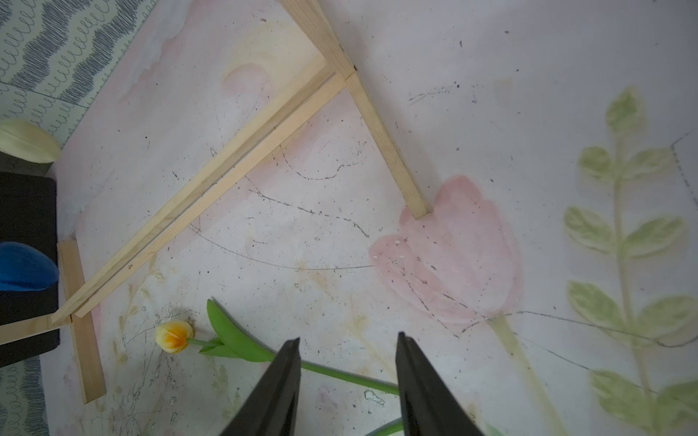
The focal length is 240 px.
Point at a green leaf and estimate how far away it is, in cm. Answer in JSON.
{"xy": [587, 229], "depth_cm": 15.4}
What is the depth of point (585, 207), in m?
0.155
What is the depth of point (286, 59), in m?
0.263
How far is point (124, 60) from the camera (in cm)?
41.5
